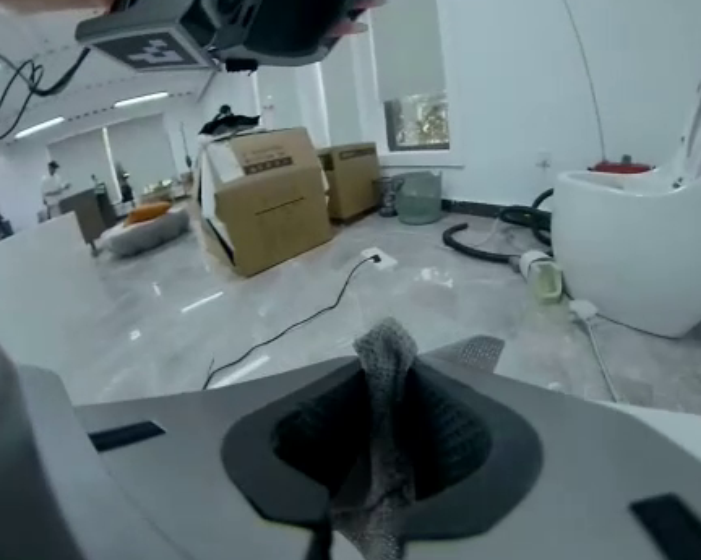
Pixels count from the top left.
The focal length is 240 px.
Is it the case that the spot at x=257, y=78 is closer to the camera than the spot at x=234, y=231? no
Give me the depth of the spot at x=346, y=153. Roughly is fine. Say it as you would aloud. one hundred fifty-seven centimetres
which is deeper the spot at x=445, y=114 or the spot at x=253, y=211 the spot at x=445, y=114
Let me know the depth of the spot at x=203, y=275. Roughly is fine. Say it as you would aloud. one hundred forty-one centimetres
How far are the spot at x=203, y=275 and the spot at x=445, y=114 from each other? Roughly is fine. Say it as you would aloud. two hundred six centimetres
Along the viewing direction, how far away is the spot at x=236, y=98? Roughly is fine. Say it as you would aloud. three hundred ninety-six centimetres
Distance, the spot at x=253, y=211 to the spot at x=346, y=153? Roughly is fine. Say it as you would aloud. eighty-two centimetres
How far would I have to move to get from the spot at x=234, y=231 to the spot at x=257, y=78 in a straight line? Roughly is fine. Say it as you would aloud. three hundred ninety-two centimetres
